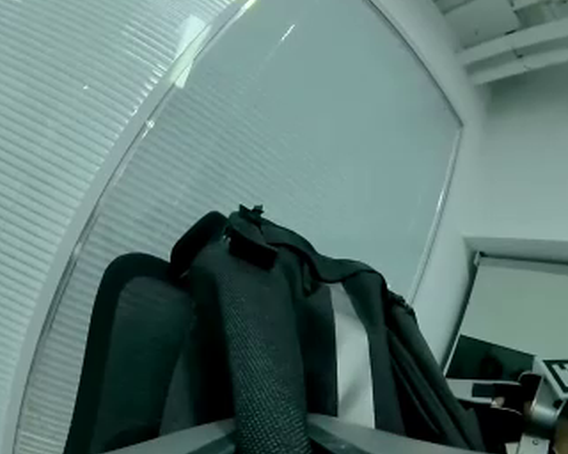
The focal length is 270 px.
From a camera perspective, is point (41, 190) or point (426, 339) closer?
point (41, 190)

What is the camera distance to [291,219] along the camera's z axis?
79.1 cm

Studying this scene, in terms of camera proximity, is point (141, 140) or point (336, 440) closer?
point (336, 440)

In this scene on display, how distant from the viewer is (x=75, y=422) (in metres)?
0.283

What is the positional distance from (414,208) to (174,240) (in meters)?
0.967

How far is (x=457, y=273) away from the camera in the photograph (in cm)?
129.4

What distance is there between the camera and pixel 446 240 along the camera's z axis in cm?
123.7

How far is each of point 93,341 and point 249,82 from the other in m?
0.737

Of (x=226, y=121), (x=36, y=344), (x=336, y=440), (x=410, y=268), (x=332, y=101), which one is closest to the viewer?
(x=336, y=440)

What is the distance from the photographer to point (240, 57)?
72.9 cm

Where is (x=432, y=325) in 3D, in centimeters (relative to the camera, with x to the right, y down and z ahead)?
(73.5, 45.6, 115.8)

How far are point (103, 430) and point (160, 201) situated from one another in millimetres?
490

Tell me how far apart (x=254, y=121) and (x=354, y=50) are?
22.54 inches

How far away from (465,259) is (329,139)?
1.088 m

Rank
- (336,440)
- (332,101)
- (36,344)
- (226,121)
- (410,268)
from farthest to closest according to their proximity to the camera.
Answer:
1. (410,268)
2. (332,101)
3. (226,121)
4. (36,344)
5. (336,440)

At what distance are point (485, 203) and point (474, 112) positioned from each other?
2.067ft

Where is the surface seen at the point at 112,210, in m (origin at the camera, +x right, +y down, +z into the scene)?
(-0.382, -0.051, 0.549)

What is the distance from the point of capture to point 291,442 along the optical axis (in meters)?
0.070

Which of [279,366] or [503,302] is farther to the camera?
[503,302]

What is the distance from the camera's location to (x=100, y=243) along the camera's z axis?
1.734ft

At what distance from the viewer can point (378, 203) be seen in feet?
3.249

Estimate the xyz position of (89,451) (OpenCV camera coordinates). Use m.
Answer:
(-0.318, 0.344, 0.272)

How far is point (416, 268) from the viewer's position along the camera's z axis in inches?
43.66
